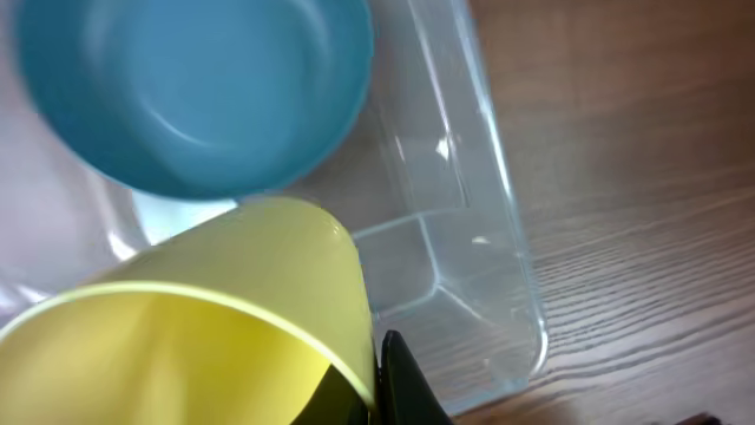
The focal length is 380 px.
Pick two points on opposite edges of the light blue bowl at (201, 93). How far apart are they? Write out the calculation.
True size ≈ 18.7 cm
Edges: (34, 99), (363, 99)
Size in the image = 363 - 34 = 329 px
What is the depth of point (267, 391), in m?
0.121
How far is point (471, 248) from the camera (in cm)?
34.5
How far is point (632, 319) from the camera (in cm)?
38.2
